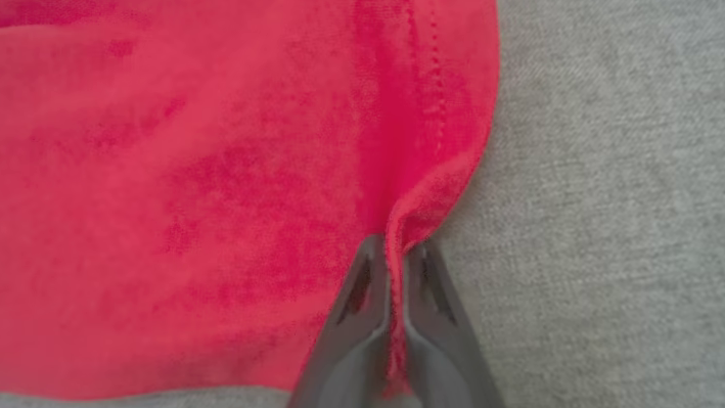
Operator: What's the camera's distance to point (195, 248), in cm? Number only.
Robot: 10.1
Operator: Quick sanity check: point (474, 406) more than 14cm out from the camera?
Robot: no
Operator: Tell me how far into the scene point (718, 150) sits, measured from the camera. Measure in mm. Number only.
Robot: 84
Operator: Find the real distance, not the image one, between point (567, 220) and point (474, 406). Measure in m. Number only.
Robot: 0.040
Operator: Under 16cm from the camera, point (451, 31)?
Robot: yes
